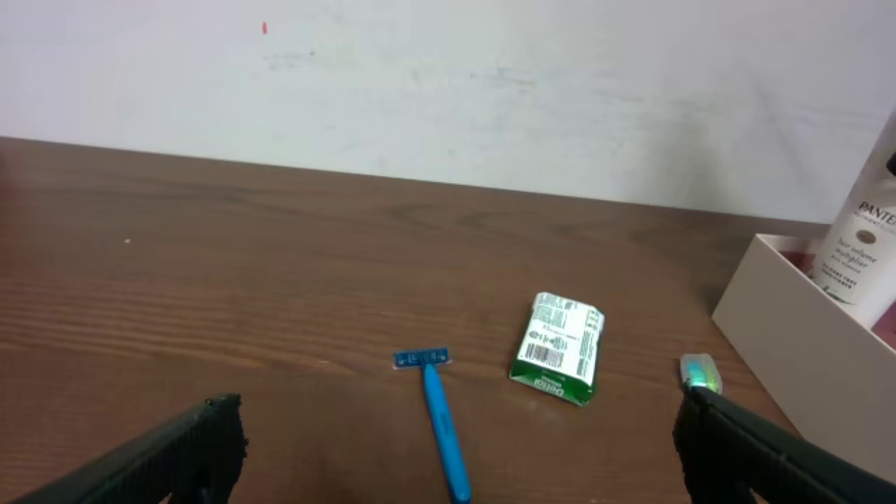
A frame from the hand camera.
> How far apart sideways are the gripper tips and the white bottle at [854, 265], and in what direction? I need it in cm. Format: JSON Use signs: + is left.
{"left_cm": -27.2}
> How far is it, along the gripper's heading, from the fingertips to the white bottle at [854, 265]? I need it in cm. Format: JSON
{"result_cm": 20.0}
